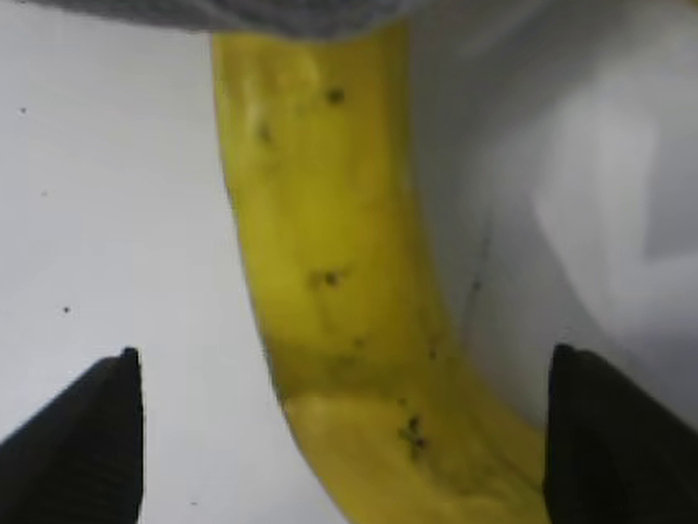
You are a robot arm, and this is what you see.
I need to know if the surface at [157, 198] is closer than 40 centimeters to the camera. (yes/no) Yes
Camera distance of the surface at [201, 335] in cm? 18.9
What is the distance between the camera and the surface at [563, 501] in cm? 11.4
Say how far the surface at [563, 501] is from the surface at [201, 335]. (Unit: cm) 10.1
